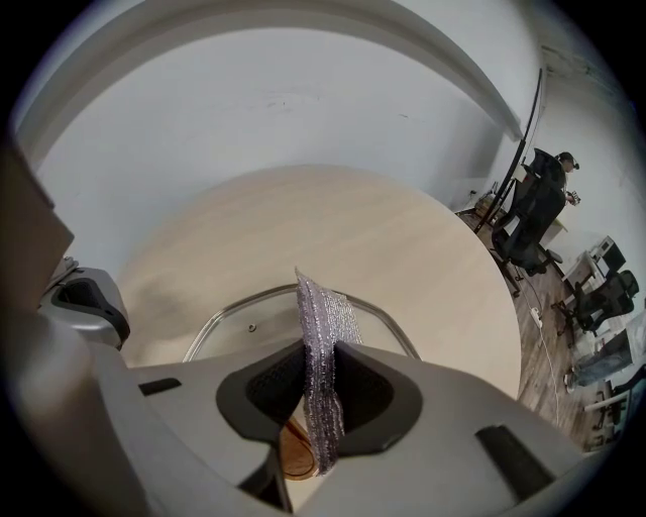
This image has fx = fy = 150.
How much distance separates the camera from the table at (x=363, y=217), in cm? 33.8 cm.
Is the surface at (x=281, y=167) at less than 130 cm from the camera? Yes.
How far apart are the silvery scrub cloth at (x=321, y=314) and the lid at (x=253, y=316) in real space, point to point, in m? 0.139 m.
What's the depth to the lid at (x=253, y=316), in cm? 19.6 cm.
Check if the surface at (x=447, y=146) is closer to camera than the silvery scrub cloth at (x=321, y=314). No.
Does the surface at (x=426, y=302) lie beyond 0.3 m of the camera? No.
